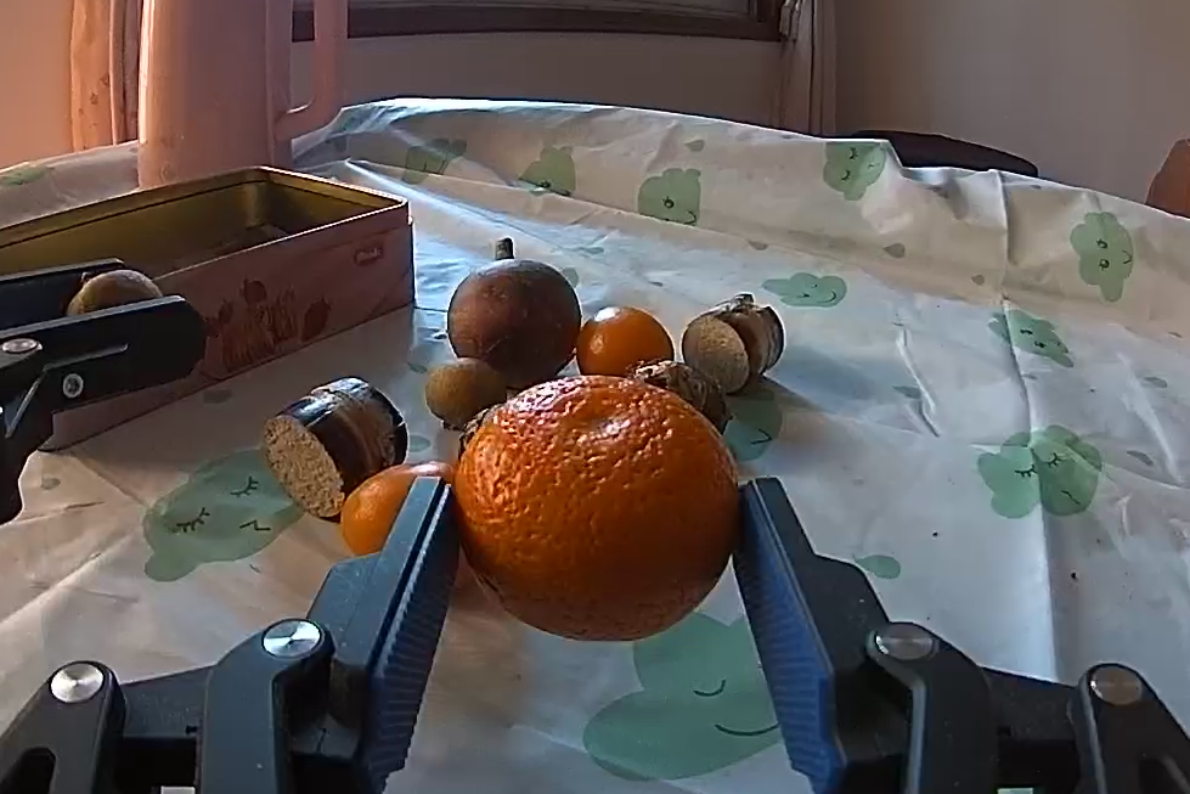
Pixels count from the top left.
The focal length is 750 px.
[request] In the real world, how wide is the large orange at [592, 486]?
Options: 0.8 inches | 3.1 inches | 1.6 inches
[reply] 1.6 inches
[request] Between the smaller orange at [619, 338] and the large orange at [592, 486], which is nearer the lens?
Options: the smaller orange | the large orange
[reply] the large orange
